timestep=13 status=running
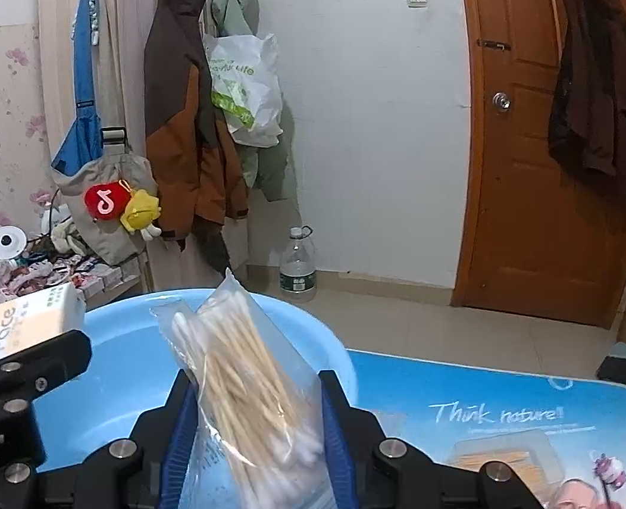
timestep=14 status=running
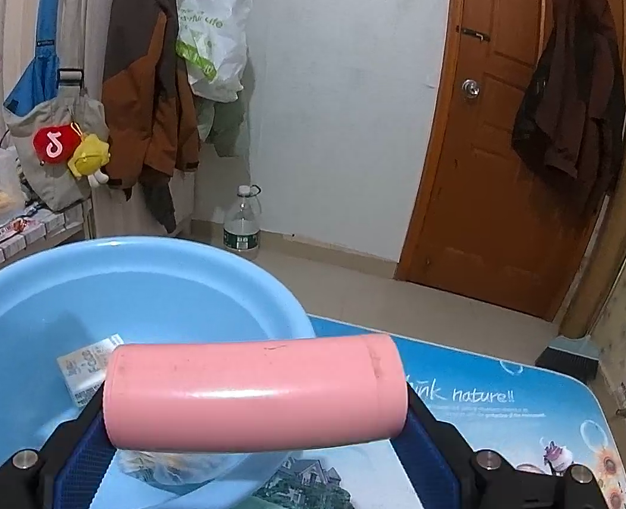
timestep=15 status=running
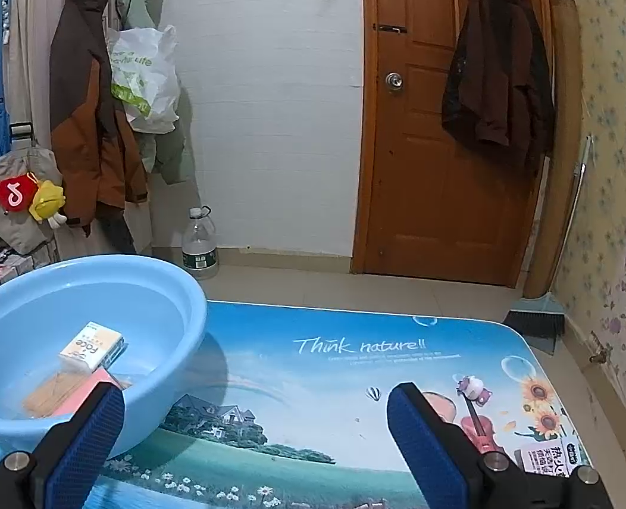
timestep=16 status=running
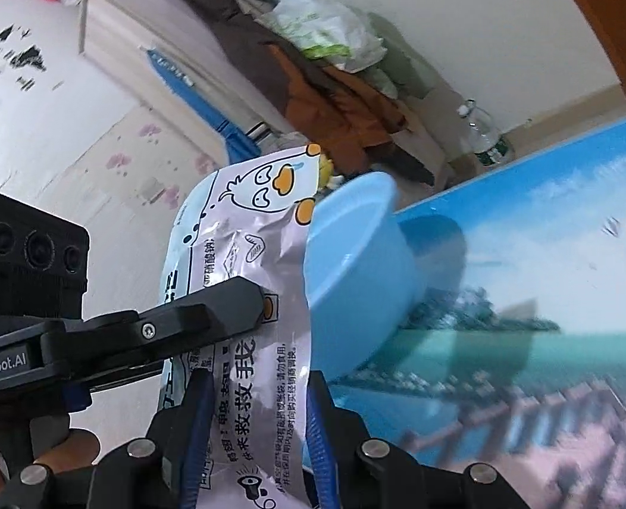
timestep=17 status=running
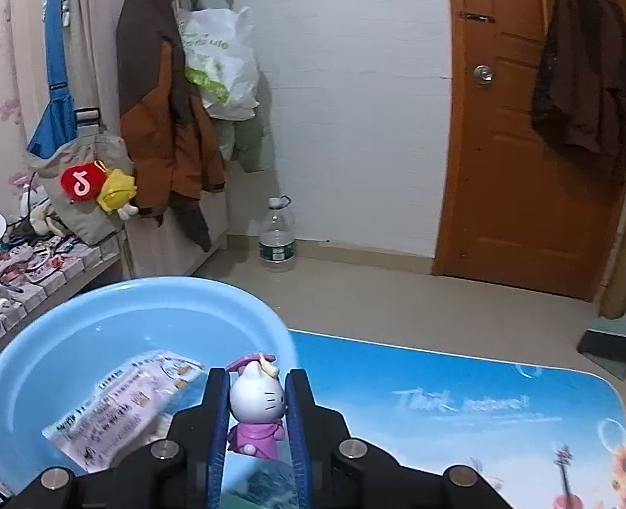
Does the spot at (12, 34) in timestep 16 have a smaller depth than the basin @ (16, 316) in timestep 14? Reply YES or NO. NO.
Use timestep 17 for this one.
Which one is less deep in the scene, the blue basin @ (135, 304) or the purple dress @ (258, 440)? The purple dress.
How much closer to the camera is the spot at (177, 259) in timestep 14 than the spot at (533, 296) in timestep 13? 111.3 centimetres.
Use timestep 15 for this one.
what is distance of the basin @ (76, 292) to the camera About 32.6 centimetres.
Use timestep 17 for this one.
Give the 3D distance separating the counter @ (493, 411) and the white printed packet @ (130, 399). About 32.7 centimetres.
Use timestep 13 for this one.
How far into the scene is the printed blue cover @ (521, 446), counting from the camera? About 24.7 centimetres.
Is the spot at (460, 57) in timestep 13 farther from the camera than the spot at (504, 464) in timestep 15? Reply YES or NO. YES.
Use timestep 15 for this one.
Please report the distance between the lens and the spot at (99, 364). About 29.3 centimetres.
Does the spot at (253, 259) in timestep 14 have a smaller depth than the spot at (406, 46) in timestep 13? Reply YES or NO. NO.
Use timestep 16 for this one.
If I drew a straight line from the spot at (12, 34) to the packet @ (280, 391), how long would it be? About 191.4 centimetres.
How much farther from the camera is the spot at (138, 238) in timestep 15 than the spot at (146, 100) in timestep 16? 23.8 centimetres.
